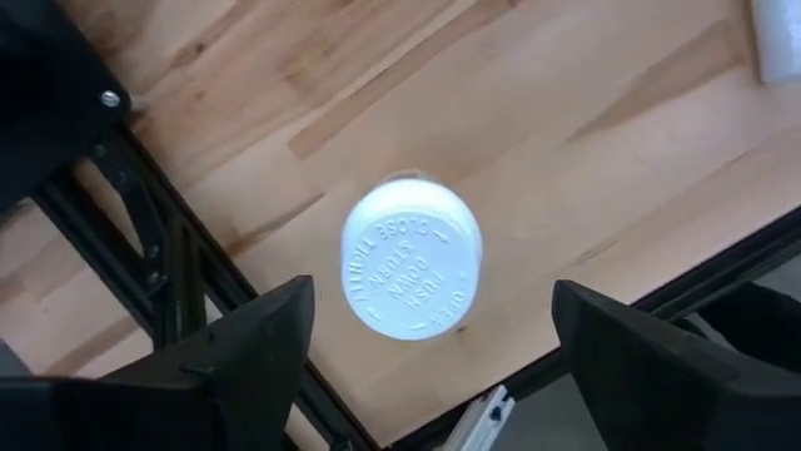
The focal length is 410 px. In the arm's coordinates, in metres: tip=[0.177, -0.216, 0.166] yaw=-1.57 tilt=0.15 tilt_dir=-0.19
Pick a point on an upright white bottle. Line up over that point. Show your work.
Upright white bottle: at (411, 276)
Spot straight below the gripper: (428, 260)
Offset right in the picture ≈ -0.007 m
Offset up in the picture ≈ -0.006 m
Picture right, in the arm's axes = (cos(yaw), sin(yaw)) = (cos(-1.57), sin(-1.57)) = (0.001, -1.000)
Picture up, in the arm's axes = (-sin(yaw), cos(yaw)) = (1.000, 0.001)
Move = offset right · picture right + offset up · picture up = -0.007 · (0.001, -1.000) + (-0.006) · (1.000, 0.001) = (-0.006, 0.007) m
New position = tip + move = (0.177, -0.216) + (-0.006, 0.007) = (0.171, -0.209) m
Distance to move = √((-0.006)² + 0.007²) = 0.009 m
Already lined up (within 0.02 m)? 0.009 < 0.02, so yes
